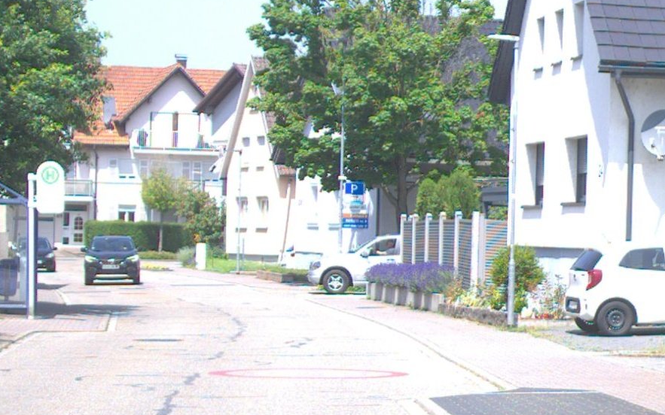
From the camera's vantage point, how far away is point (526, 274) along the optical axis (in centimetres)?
4780

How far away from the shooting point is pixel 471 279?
178ft

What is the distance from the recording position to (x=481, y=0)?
78.2m

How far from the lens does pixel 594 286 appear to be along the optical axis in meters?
41.6

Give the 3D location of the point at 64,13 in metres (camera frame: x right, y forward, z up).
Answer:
(-5.45, 53.10, 3.92)

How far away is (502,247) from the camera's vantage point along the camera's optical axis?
53.2 m

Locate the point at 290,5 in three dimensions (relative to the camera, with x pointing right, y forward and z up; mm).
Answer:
(-1308, 80309, 6212)

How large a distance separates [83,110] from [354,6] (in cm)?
2839

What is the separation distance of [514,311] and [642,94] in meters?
4.82

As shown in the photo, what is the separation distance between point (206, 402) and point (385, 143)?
53.9 m

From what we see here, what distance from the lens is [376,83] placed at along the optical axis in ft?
251

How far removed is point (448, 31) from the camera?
7624 cm

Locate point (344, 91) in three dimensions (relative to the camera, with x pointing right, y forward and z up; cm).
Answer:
(36, 7853, 351)

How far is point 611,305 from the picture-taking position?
40593 millimetres

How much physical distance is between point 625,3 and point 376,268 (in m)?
29.7

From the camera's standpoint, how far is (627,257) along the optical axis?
40.6 metres

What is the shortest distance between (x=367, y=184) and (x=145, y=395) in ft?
170

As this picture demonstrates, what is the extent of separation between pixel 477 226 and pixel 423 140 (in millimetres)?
20857
